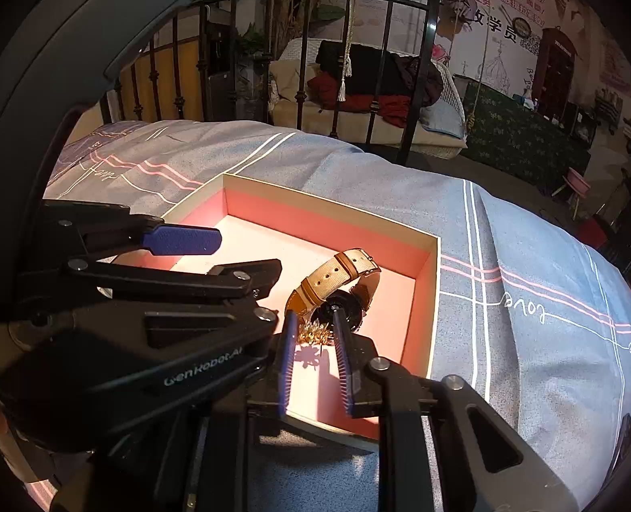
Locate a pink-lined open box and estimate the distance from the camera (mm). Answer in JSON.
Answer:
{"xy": [432, 275], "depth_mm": 152}

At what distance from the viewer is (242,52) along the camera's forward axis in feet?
4.716

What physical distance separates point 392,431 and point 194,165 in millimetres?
344

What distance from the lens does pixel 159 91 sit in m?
0.622

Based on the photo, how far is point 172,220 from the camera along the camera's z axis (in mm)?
169

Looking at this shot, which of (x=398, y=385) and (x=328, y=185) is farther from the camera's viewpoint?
(x=328, y=185)

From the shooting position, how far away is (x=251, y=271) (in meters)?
0.113

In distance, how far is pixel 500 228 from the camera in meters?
0.255

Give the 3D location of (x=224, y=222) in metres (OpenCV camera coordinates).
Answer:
(-0.090, -0.033, 0.232)

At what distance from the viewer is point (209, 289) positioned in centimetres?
7.5

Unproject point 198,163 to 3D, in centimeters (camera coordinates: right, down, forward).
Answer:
(-15.8, -12.5, 29.2)

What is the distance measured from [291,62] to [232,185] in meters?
1.416

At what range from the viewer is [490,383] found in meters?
0.128

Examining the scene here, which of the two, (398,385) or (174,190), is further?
(174,190)

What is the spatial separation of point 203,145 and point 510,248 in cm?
43.6

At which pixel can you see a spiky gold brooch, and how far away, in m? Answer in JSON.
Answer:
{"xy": [316, 335], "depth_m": 0.151}

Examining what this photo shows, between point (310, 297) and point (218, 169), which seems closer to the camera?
point (310, 297)

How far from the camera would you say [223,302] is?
79 millimetres

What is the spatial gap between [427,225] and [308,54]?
155.2 centimetres
